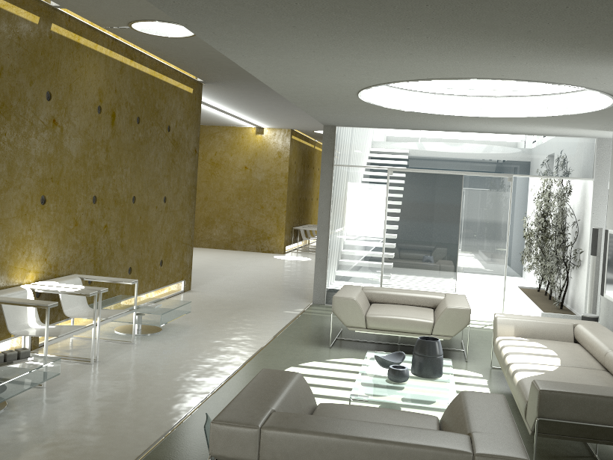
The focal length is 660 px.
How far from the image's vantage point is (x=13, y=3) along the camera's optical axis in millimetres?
5710

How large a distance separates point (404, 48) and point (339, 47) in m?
0.44

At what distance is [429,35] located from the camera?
4062 millimetres

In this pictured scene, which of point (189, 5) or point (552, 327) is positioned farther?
point (552, 327)

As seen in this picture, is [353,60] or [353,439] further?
[353,60]

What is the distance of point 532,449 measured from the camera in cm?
465

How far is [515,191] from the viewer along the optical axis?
1535 cm

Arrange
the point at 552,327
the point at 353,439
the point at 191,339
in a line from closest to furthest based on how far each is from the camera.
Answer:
the point at 353,439 < the point at 552,327 < the point at 191,339

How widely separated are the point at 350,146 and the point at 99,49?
401 cm

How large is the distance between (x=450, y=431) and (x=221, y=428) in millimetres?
1097

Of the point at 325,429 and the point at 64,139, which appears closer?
the point at 325,429

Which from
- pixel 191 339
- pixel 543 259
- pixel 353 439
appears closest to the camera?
pixel 353 439

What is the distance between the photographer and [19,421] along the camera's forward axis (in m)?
4.60

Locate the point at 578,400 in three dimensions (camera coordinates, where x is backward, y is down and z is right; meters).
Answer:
(-4.03, 1.03, 1.64)

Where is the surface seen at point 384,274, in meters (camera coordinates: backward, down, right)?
(-9.83, 0.66, 1.16)

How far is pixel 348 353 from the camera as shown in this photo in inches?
279

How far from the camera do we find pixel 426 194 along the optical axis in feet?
31.7

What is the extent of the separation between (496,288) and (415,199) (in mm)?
1730

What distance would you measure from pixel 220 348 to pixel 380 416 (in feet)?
11.1

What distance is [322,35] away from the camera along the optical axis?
424cm

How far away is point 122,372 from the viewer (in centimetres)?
589

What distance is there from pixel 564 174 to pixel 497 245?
54.1 inches

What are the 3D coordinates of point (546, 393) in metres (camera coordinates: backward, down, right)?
(-4.06, 1.00, 1.46)
